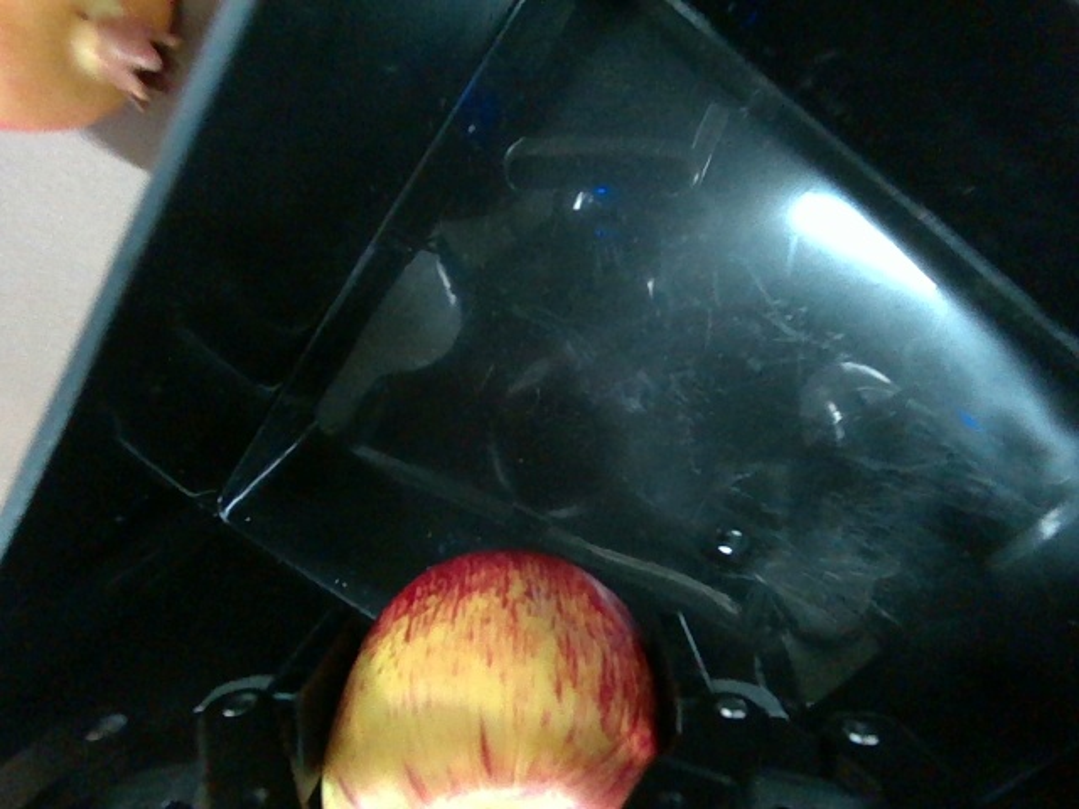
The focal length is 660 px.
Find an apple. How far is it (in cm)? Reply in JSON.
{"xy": [499, 690], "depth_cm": 11.2}
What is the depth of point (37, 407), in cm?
23.0
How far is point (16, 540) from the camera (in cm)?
12.4
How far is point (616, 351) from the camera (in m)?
0.200
